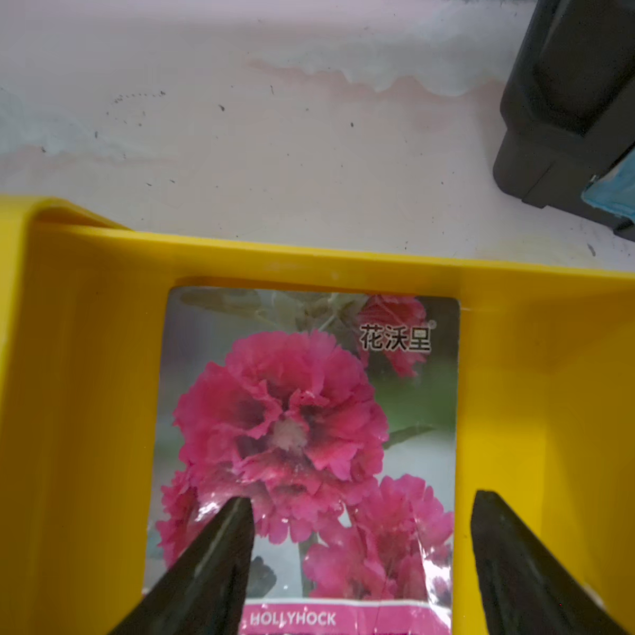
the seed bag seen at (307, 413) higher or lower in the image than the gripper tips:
higher
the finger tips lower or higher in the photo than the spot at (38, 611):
higher
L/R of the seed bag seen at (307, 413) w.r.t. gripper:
left
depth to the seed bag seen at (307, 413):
0.129 m
